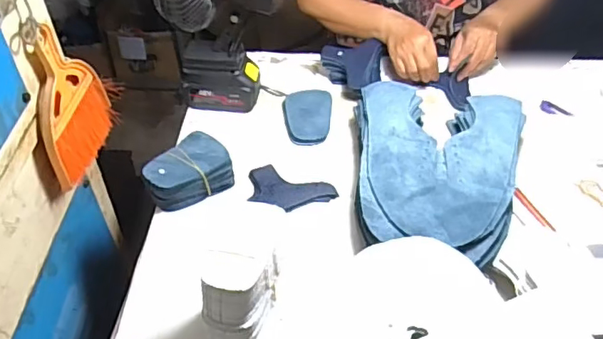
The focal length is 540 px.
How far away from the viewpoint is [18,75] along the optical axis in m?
0.608

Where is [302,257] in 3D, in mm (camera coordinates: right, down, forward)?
(1, 91, 566)

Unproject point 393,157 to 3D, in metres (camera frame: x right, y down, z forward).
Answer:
(0.119, -0.016, 0.705)

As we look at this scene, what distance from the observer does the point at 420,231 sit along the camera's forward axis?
615 millimetres

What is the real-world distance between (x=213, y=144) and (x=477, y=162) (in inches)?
13.72

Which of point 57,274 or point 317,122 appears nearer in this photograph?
point 57,274

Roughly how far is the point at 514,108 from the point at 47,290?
68.9cm

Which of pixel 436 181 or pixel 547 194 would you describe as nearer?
pixel 436 181

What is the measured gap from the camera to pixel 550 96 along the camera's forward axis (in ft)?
2.977

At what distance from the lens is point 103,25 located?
2.252 meters

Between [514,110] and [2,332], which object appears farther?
[514,110]

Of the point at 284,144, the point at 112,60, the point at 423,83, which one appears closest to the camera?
the point at 284,144

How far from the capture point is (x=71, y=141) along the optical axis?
0.693 metres

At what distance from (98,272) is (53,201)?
7.51 inches

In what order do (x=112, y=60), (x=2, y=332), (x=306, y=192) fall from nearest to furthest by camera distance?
(x=2, y=332), (x=306, y=192), (x=112, y=60)

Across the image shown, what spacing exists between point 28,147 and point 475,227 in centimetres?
52.8

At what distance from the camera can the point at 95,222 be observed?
85.5 centimetres

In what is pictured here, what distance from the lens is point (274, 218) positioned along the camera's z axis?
70.5 centimetres

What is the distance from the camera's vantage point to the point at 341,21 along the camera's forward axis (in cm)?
100.6

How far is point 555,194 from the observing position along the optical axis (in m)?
0.783

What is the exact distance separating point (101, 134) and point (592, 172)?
70.5cm

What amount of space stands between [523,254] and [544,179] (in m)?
0.234

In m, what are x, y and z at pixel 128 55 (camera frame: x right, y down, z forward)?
(-0.716, -0.474, 2.255)
